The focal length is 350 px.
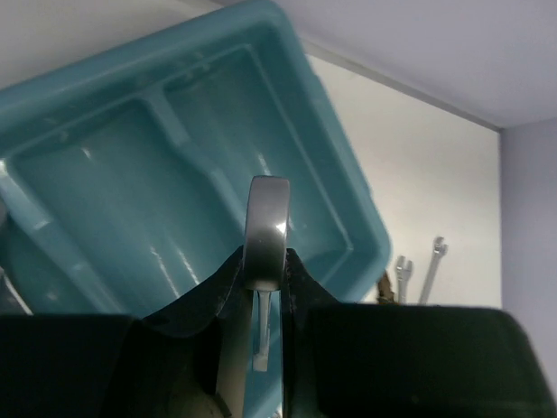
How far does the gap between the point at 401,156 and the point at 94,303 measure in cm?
48.1

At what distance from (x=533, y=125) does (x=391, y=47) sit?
527mm

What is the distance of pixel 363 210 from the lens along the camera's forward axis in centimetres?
37.0

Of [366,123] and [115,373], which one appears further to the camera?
[366,123]

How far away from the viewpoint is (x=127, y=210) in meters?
0.299

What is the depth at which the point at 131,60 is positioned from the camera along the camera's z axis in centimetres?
22.8

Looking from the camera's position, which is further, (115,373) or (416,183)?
(416,183)

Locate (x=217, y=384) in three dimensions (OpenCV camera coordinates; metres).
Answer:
(-0.011, 0.031, 0.061)

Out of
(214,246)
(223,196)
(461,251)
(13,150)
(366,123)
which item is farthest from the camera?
(461,251)

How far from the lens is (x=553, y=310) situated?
28.92 inches

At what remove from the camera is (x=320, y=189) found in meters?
0.384

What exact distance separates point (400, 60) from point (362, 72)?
0.054 meters

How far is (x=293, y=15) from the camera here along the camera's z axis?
39.5 centimetres

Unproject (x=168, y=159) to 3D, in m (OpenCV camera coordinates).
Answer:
(-0.094, -0.042, 0.303)

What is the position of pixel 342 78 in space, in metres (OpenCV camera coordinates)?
(0.088, -0.178, 0.485)

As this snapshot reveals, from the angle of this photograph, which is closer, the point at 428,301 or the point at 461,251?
the point at 428,301

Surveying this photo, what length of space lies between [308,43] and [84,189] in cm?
32.1

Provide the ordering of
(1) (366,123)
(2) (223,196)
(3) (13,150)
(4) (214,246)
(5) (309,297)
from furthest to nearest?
(1) (366,123) > (4) (214,246) > (2) (223,196) > (3) (13,150) > (5) (309,297)

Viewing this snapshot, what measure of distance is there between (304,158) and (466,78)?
35.9cm

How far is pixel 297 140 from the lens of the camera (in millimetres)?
364

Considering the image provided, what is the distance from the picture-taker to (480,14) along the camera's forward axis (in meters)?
0.390

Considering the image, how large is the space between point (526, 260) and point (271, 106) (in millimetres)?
735

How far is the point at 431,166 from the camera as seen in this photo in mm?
614
